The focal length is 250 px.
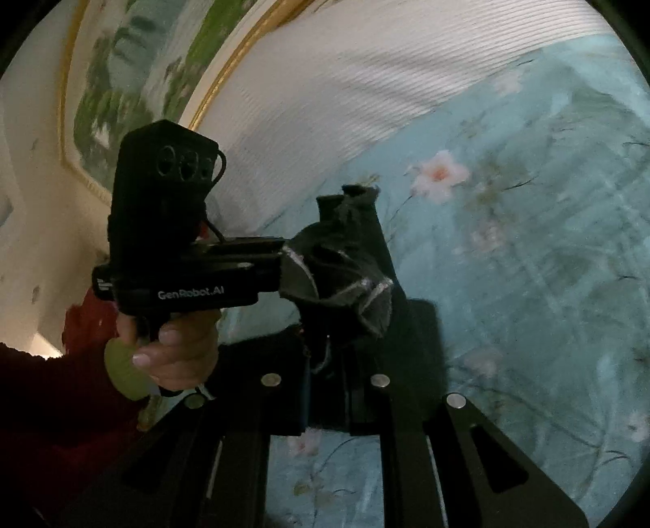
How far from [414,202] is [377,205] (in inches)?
2.94

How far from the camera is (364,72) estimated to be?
34.7 cm

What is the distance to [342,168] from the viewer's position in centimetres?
51.7

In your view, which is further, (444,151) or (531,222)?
(444,151)

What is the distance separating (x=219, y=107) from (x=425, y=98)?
43.3 centimetres

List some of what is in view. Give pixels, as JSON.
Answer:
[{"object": "framed painting", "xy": [134, 69]}, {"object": "pants", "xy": [349, 264]}]

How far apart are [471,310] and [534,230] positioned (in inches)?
4.61

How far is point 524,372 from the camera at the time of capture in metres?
0.150

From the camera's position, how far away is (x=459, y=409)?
0.061 m

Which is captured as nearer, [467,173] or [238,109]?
[467,173]

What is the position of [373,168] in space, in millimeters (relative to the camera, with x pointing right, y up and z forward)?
(97, 195, 453)

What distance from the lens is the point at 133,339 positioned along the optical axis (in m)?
0.136

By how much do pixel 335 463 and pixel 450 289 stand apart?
0.780 feet

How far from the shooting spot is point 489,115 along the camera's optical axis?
0.276 meters

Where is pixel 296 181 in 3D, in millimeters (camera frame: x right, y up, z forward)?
(-62, 209, 570)

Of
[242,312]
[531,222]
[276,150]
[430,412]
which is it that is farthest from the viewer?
[242,312]

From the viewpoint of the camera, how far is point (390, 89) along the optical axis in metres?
0.363

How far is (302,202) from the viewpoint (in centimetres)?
60.3
